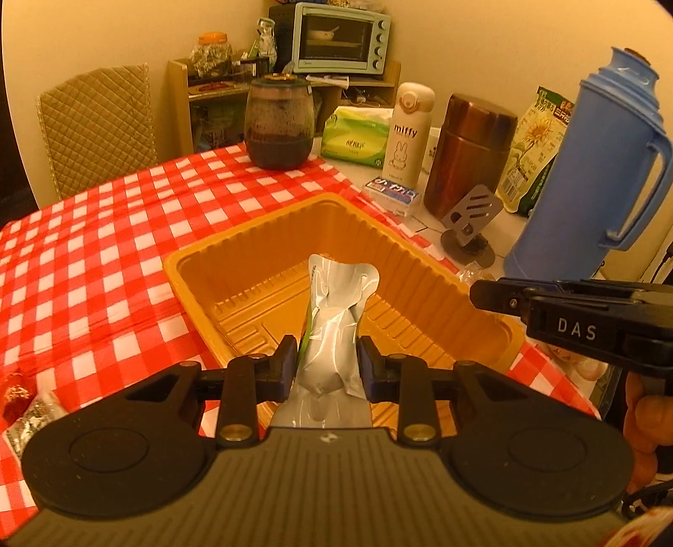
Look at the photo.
How far back from the lens is point column 389, row 293? Report lengths in centimeters. A rough figure will do. 33
Compute the depth of point column 102, row 327 in camera coordinates. Report lengths in centimeters. A rough figure will do. 27
Give the depth of point column 215, row 62 relative to the camera. Report lengths in centimeters. A rough figure will do. 90
What is the distance between the camera and point column 393, row 39? Report lengths in centimeters. A rough figure will do. 108
So how far away from us is point column 546, row 487 in this picture? Report lengths in centimeters. A rough figure will do. 4
